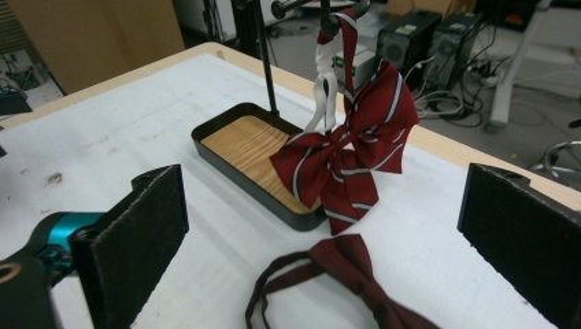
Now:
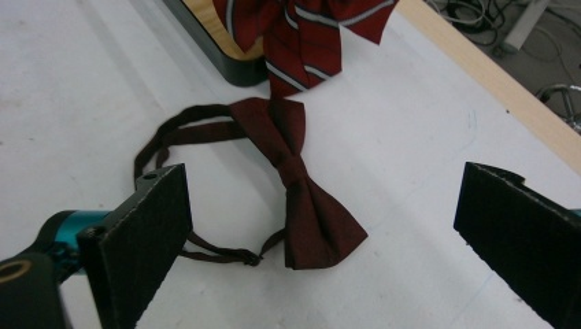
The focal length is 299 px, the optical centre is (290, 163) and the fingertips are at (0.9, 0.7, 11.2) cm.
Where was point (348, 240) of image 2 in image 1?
out of view
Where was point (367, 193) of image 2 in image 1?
[440, 300]
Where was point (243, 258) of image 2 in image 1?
out of view
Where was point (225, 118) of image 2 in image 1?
[303, 261]
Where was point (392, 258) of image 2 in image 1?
out of view
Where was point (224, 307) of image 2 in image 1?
out of view
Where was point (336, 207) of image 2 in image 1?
[420, 321]
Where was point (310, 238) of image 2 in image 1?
out of view
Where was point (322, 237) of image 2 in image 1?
out of view
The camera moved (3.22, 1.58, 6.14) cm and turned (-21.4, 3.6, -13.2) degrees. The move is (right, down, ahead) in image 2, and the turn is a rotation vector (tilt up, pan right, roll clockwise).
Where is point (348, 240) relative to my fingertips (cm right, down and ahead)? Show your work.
In image 1: out of view, so can't triangulate
Depth ≈ 18.1 cm
Right of the camera = (x - centre x) × depth / focal length = (348 - 290) × 18.1 / 299 = 3.5 cm
Down from the camera = (y - centre y) × depth / focal length = (240 - 163) × 18.1 / 299 = 4.7 cm
From the fingertips = (right, down, depth) - fingertips = (3.5, 4.7, 18.1) - (0.9, 0.7, 11.2) = (2.6, 4.0, 6.9) cm
Between the fingers? no
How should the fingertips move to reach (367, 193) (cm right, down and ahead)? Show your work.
In image 1: (440, 300)
Lens distortion: small
Corrected for the turn = (440, 300) rotated by (21.4, -3.6, 13.2) degrees = (385, 203)
Shift in x = 385 - 367 = 18 px
Pixels from centre = 385 - 290 = 95 px
Depth = (focal length × move right - pixels from centre × move ahead) / shift = (299 × 3.22 - 95 × 6.14) / 18 = (962.78 - 583.3) / 18 = 379.48 / 18 = 21.1 cm
Right of the camera = (x - centre x) × depth / focal length = (367 - 290) × 21.1 / 299 = 5.4 cm
Down from the camera = (y - centre y) × depth / focal length = (193 - 163) × 21.1 / 299 = 2.1 cm
From the fingertips = (right, down, depth) - fingertips = (5.4, 2.1, 21.1) - (0.9, 0.7, 11.2) = (4.5, 1.4, 9.9) cm
Between the fingers? no
